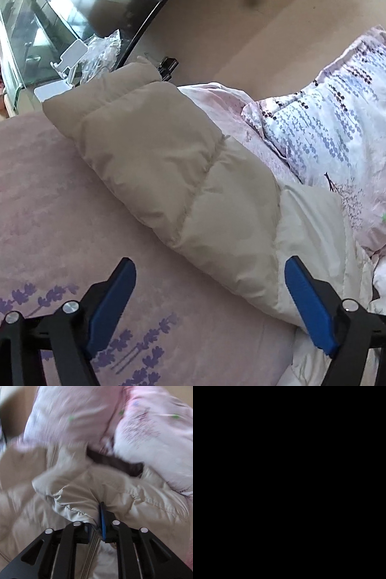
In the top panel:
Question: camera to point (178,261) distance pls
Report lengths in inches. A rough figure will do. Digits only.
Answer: 7

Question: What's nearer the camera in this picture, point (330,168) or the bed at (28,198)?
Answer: bed at (28,198)

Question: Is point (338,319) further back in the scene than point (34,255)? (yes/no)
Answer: no

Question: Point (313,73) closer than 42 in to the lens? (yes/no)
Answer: yes

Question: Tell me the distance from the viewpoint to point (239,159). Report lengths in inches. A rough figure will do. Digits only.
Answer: 9

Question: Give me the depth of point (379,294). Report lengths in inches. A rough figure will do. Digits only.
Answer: 16

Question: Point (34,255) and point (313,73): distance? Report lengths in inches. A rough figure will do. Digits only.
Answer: 24

